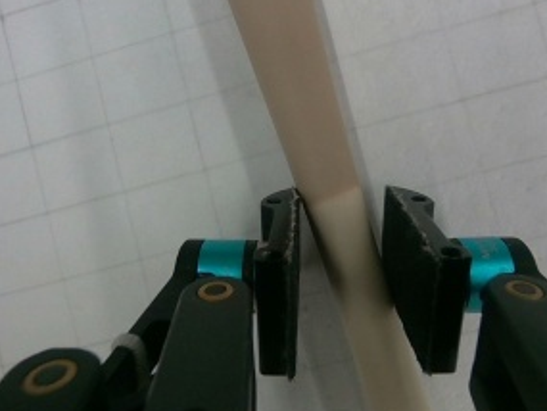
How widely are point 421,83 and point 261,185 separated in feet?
0.162

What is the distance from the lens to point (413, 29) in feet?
0.351

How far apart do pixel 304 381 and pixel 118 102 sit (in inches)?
3.57

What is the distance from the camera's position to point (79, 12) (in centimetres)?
12.1

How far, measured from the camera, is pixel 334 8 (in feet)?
0.361

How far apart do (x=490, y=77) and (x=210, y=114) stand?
0.243ft

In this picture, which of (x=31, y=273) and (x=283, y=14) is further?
(x=31, y=273)

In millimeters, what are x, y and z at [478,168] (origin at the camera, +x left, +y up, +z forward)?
(-53, 10, 104)

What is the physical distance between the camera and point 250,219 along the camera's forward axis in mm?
112

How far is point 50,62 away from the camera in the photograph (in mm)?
122

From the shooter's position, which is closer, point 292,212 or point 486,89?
point 292,212

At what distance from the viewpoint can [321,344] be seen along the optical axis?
0.354ft

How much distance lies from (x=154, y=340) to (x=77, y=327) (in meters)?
0.061

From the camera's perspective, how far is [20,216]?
0.122 m

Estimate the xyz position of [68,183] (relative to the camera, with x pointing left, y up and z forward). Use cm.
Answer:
(5.7, 0.6, 12.0)

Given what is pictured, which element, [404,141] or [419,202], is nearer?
[419,202]

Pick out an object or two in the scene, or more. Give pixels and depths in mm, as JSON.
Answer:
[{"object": "pale handle", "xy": [321, 121], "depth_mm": 95}]

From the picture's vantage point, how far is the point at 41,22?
123 mm
